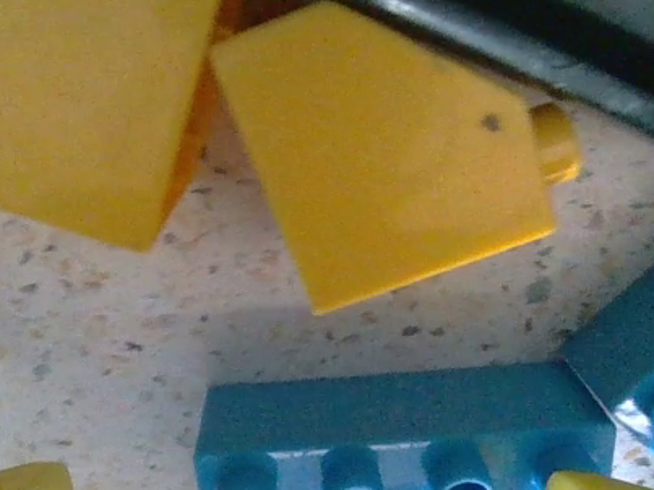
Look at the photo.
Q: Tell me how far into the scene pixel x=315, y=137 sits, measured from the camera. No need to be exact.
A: 7 cm
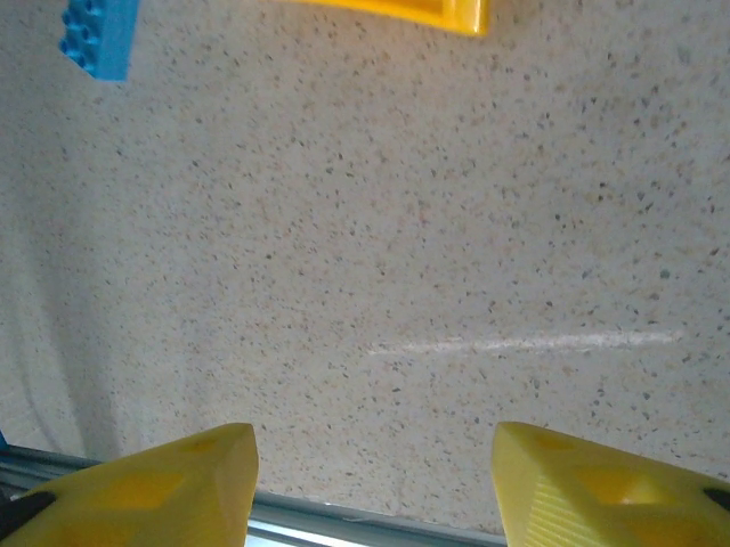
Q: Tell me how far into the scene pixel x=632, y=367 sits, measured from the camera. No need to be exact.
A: 20 cm
